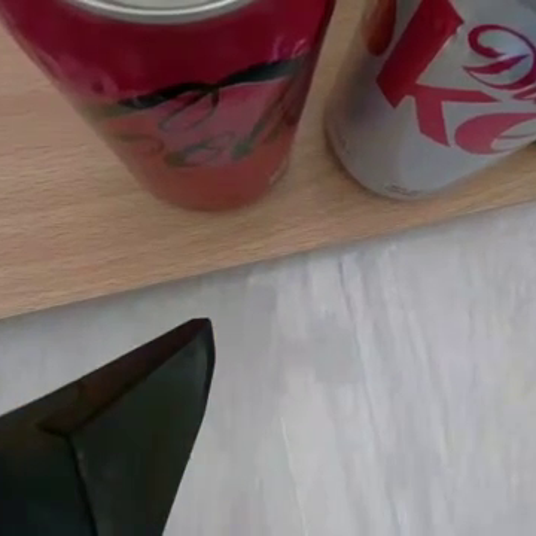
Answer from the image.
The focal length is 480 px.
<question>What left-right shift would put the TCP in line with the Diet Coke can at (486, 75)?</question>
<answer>Right: 2 cm</answer>
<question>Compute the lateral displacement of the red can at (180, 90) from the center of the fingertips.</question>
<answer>Left: 4 cm</answer>
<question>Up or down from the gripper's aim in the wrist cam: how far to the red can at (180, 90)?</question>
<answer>Up: 6 cm</answer>
